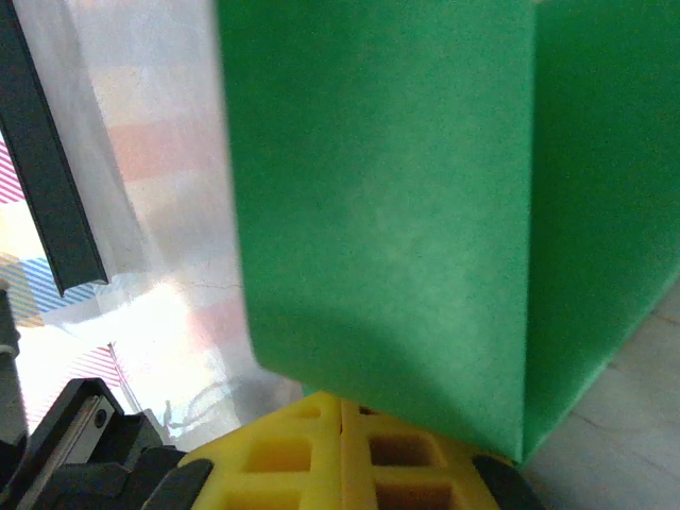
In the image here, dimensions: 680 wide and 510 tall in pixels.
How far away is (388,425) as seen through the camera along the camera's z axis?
0.239 feet

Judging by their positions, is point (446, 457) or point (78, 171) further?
point (78, 171)

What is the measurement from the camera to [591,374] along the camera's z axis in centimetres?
4.8

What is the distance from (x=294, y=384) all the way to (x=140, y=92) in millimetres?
123

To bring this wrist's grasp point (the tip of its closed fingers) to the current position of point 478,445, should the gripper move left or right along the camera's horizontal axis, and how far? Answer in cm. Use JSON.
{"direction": "right", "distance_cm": 1.9}

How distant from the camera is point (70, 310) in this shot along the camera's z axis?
0.671 meters

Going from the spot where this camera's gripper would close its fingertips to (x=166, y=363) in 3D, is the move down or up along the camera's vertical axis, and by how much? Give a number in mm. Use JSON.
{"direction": "down", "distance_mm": 39}

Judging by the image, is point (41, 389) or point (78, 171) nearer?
point (78, 171)

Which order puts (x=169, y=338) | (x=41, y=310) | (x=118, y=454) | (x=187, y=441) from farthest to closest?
(x=41, y=310)
(x=187, y=441)
(x=169, y=338)
(x=118, y=454)

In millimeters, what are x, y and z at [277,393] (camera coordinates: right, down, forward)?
(-19, 44, 135)

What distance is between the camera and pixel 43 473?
11.9cm

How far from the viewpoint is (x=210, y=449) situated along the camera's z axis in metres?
0.067

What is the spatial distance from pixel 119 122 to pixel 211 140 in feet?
0.355

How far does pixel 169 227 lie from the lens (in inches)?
7.08

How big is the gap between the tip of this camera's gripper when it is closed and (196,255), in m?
0.095

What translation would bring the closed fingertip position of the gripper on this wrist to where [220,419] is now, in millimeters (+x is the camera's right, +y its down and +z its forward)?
(-59, 46, 114)

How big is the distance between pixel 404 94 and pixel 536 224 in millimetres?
22

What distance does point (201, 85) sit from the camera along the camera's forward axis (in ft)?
0.372

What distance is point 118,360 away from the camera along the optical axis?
59.8 cm

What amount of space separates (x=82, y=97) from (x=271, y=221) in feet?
0.799

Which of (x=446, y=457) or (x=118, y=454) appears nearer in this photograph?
(x=446, y=457)

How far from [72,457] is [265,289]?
0.307 feet

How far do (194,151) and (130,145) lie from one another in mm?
84

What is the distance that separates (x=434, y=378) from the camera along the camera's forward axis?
0.059 meters

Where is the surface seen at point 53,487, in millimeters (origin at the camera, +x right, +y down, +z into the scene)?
(-75, 62, 110)

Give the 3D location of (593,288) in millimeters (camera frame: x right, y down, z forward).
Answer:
(27, 3, 43)

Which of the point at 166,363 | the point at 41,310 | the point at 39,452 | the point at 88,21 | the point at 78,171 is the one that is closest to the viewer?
the point at 39,452
